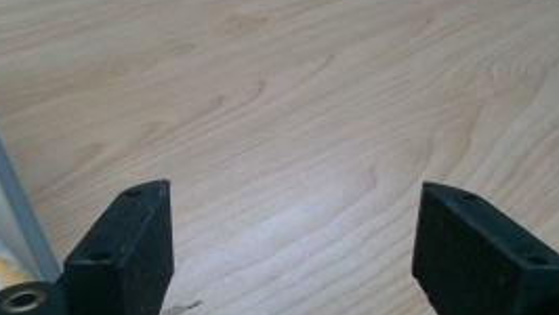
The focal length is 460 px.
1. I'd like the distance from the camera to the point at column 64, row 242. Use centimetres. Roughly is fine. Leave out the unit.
22
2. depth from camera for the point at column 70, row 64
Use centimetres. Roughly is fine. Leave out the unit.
30
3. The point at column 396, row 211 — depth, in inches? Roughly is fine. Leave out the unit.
10
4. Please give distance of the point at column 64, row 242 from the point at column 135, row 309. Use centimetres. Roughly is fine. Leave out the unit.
17
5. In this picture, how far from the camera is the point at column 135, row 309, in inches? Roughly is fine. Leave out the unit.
3
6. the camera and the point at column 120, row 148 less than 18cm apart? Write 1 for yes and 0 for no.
0
